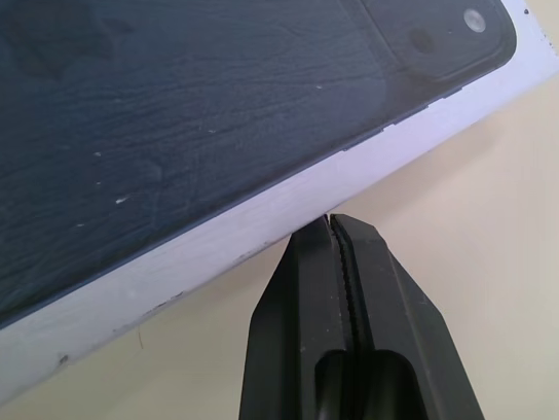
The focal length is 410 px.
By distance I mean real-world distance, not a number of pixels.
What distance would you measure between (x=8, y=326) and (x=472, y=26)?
127mm

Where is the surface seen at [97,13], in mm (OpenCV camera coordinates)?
(-35, -38, 78)

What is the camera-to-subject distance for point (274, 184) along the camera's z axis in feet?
0.272

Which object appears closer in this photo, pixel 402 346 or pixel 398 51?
pixel 402 346

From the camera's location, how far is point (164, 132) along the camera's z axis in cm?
7.9

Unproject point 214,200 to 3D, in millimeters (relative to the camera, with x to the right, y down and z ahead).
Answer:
(-13, -2, 79)

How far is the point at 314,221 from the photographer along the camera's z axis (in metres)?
0.091

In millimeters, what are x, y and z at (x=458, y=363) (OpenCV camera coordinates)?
(27, 23, 61)

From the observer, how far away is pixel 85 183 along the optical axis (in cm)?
7.3

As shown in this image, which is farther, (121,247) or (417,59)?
(417,59)

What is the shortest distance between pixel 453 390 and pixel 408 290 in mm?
18

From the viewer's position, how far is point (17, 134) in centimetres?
7.1

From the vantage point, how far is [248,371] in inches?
2.45

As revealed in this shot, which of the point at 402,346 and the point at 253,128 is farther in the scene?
the point at 253,128

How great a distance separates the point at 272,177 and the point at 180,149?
1.9 centimetres

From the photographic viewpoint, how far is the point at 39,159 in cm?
7.1

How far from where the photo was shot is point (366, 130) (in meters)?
0.092

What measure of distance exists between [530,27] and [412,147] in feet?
0.202

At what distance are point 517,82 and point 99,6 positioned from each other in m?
0.107

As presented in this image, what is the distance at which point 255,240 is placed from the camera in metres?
0.079

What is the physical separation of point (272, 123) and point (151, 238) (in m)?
0.034
